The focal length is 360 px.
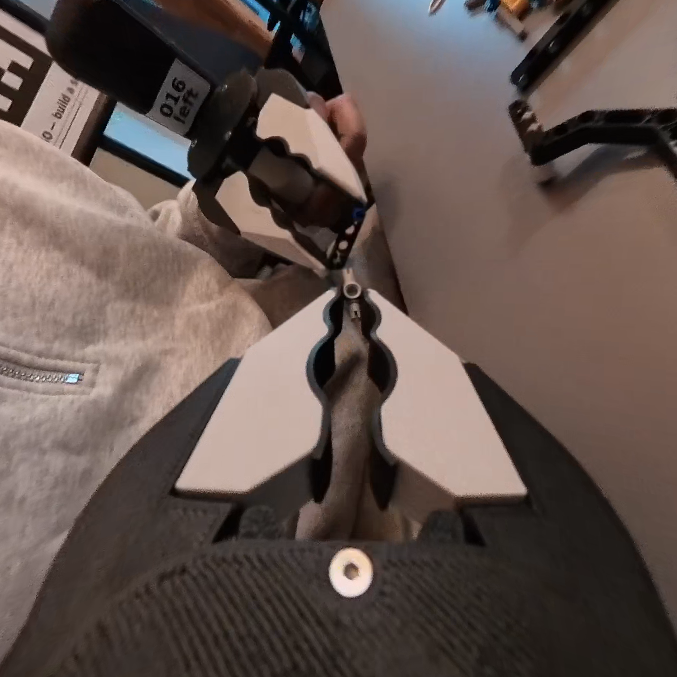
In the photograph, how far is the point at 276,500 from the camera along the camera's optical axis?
69 mm

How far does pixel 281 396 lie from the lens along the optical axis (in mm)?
85

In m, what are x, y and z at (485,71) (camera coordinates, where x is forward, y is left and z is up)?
(0.191, -0.082, 0.149)

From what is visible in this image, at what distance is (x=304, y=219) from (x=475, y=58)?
5.61 inches

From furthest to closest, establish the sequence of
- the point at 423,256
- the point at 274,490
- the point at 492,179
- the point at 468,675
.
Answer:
the point at 423,256
the point at 492,179
the point at 274,490
the point at 468,675

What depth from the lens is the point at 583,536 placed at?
0.189ft

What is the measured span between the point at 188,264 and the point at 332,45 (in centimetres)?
39.6

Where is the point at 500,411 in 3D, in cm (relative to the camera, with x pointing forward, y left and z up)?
(7.9, -3.6, -1.6)

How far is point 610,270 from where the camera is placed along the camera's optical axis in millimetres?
111

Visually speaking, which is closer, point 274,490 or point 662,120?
point 274,490

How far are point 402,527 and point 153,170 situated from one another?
71.5 centimetres

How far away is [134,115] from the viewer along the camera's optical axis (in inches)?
149.54

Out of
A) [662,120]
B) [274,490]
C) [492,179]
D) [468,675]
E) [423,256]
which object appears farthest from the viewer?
[423,256]

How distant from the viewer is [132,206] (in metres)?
0.293

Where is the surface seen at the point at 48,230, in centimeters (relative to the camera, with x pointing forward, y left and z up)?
(22.0, 17.3, 6.5)

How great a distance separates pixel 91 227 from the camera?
23.4cm

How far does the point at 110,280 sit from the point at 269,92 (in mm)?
151

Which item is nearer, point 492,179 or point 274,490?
point 274,490

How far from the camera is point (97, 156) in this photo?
6.136 feet

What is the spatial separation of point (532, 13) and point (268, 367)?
226mm

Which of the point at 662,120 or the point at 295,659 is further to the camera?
the point at 662,120

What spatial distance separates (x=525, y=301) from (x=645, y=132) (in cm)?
6.2

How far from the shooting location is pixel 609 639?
4.4 cm
